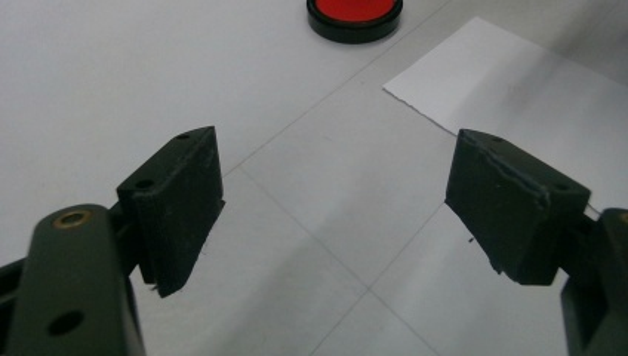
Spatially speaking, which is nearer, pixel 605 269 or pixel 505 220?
pixel 605 269

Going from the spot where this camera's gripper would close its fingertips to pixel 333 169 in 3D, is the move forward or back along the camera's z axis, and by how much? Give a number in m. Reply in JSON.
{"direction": "forward", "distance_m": 0.064}

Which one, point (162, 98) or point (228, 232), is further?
point (162, 98)

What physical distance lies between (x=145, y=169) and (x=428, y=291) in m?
0.120

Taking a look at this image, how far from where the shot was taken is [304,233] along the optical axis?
0.505ft

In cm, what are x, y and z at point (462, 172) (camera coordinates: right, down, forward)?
(4.7, -0.2, 10.1)

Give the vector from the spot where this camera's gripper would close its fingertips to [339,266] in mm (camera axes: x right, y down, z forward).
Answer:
(7, 44, 38)

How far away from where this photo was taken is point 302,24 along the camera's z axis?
0.237 meters

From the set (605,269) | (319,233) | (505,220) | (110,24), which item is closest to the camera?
(605,269)

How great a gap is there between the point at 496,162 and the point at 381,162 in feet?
0.292

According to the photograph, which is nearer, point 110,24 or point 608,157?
point 608,157

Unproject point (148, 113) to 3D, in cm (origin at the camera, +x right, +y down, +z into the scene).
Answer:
(-10.2, -4.0, 19.7)

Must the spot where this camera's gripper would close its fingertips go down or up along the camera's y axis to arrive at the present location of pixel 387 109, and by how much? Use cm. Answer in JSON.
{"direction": "up", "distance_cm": 3.7}

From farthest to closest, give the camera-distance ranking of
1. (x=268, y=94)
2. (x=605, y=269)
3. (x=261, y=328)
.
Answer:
(x=268, y=94) > (x=261, y=328) > (x=605, y=269)

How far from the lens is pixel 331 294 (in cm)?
13.9

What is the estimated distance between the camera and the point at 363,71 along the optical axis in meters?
0.209

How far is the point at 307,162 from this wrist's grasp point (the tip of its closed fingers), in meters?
0.068

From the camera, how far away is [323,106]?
195mm

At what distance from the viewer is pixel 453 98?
19.4 centimetres

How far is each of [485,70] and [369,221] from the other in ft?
0.435

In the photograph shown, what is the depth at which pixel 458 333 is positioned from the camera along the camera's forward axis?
129 mm

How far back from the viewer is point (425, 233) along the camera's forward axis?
0.497 ft

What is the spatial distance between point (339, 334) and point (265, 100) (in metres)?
0.138

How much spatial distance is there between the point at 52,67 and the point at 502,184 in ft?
0.928

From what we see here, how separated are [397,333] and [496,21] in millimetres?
226

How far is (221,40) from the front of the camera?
0.231 metres

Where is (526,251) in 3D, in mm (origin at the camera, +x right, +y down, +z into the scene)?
(51, 17, 76)
